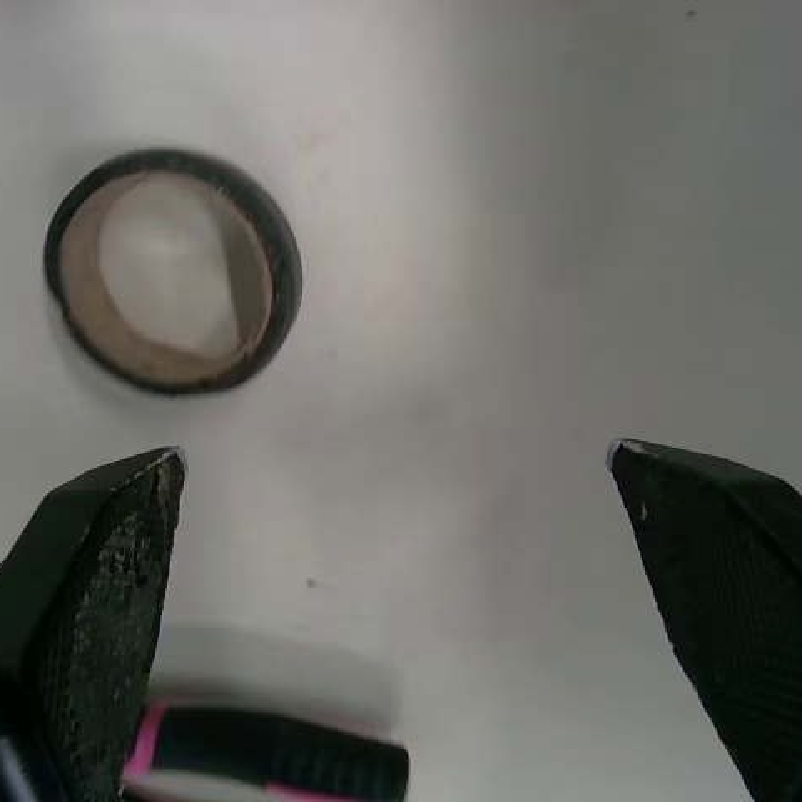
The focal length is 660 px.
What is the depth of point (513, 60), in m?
0.090
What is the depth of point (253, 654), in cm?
13.3
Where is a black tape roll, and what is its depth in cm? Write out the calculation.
Location: (154, 366)
Opposite edges: (45, 271), (299, 271)
Span in the image = 299 - 45 = 254 px
Physical span ~ 4.0 cm
Distance from the camera = focal length * physical span / span in the image = 660 * 4.0 / 254 = 10.4 cm
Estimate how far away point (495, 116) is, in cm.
9.3
